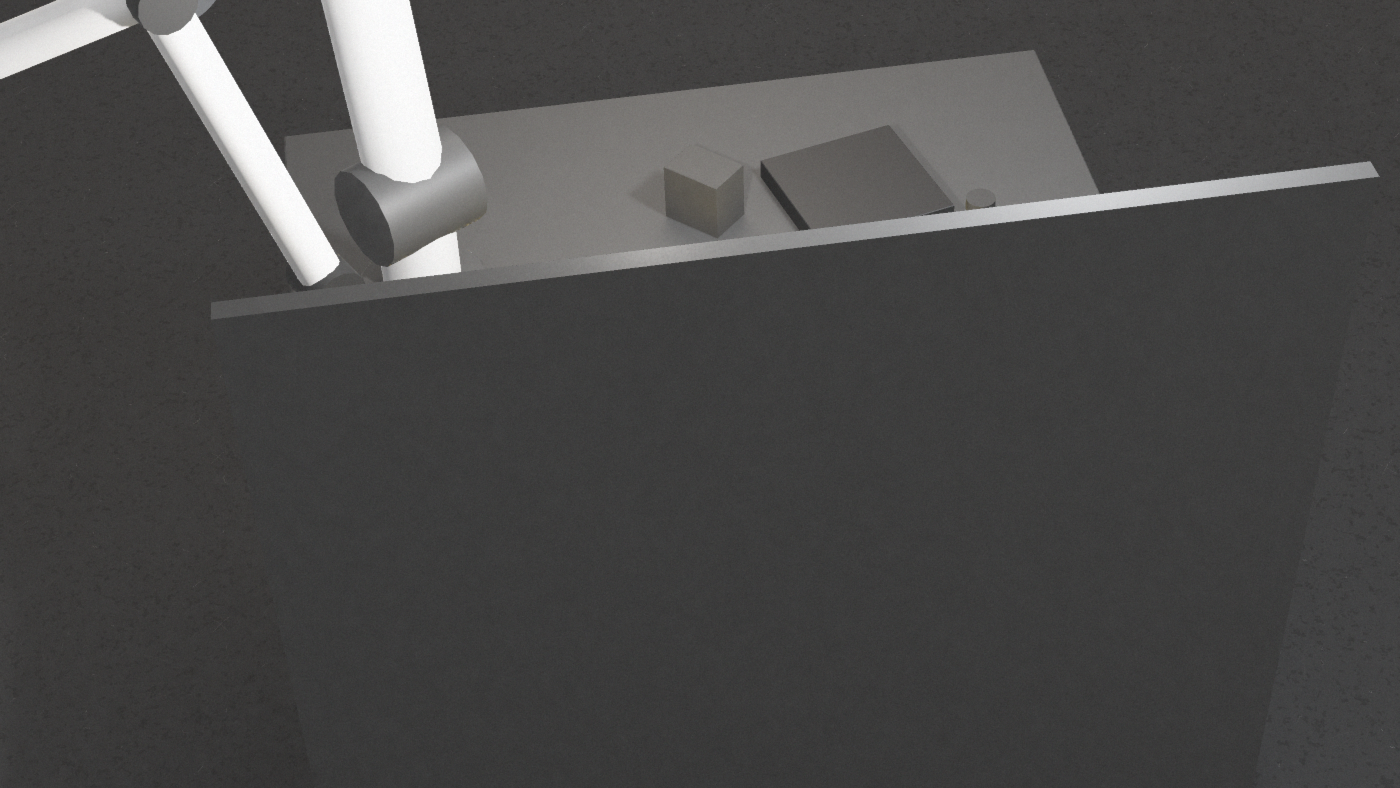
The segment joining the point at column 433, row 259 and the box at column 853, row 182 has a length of 49 cm.
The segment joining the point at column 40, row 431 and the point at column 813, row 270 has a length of 181 cm.
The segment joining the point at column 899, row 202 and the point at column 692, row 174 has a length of 23 cm.
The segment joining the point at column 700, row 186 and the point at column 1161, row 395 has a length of 72 cm.
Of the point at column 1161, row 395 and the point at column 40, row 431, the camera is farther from the point at column 40, row 431.
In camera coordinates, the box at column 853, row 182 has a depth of 264 cm.
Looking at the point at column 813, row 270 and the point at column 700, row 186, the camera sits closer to the point at column 813, row 270.
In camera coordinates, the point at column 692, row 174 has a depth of 259 cm.
